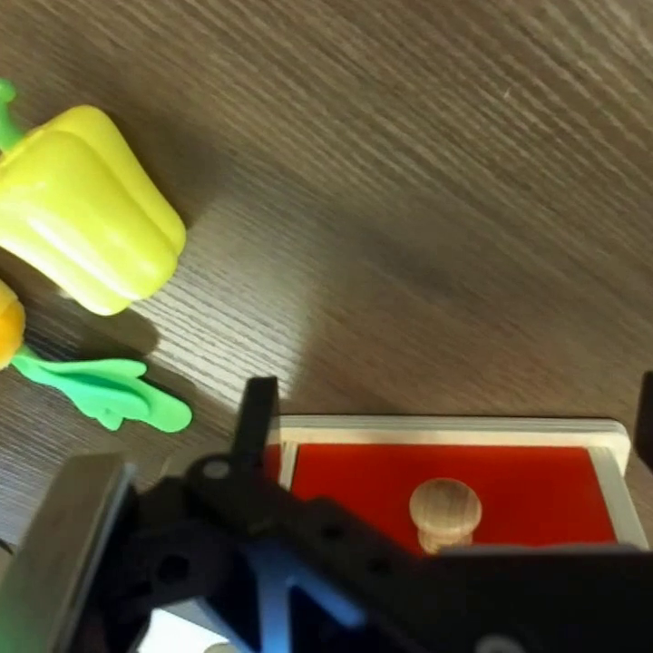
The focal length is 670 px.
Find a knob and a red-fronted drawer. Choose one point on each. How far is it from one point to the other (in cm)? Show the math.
Knob: at (445, 507), depth ≈ 20.5 cm
Red-fronted drawer: at (527, 493), depth ≈ 22.8 cm
Difference in the image plane ≈ 3.1 cm
Depth difference = 22.8 - 20.5 = 2.3 cm
Straight-line distance = √(difference in the image plane² + depth difference²) = √(3.1² + 2.3²) = 3.9 cm
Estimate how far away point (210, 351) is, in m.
0.267
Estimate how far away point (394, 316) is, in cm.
24.9
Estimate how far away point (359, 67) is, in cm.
20.0
